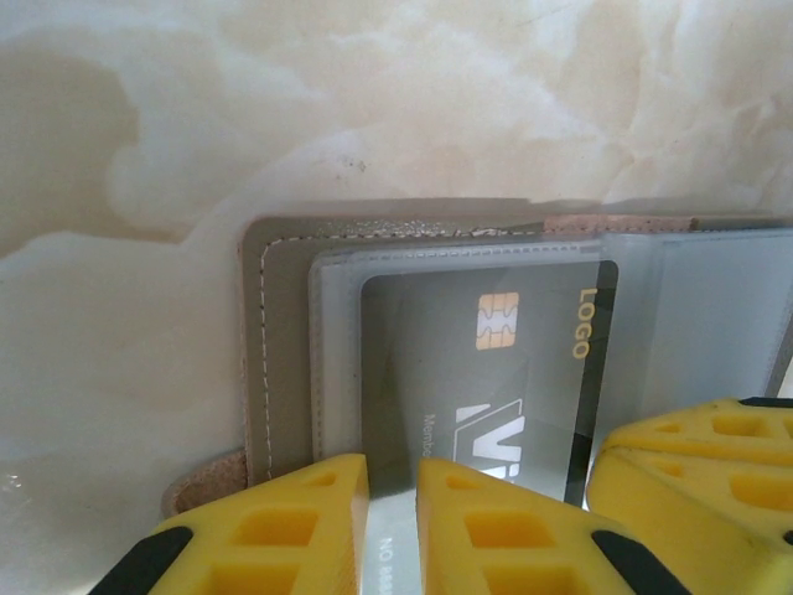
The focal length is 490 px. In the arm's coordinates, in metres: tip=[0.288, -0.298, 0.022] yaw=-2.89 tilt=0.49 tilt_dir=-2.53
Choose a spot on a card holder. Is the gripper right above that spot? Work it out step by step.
Card holder: pixel (279, 346)
Going straight down, the gripper lands at: (388, 474)
Offset right in the picture ~ -0.018 m
Offset up in the picture ~ 0.028 m
Picture right, in the arm's axes = (cos(yaw), sin(yaw)) = (cos(-2.89), sin(-2.89)) = (-0.969, -0.249)
Picture up, in the arm's axes = (-sin(yaw), cos(yaw)) = (0.249, -0.969)
Move = offset right * picture right + offset up * picture up = -0.018 * (-0.969, -0.249) + 0.028 * (0.249, -0.969) = (0.024, -0.023) m
Goal = tip + move = (0.288, -0.298) + (0.024, -0.023) = (0.312, -0.321) m
Length of the move = sqrt(0.024**2 + (-0.023)**2) = 0.033 m
Lined up (within 0.02 m)? 0.033 >= 0.02, so no
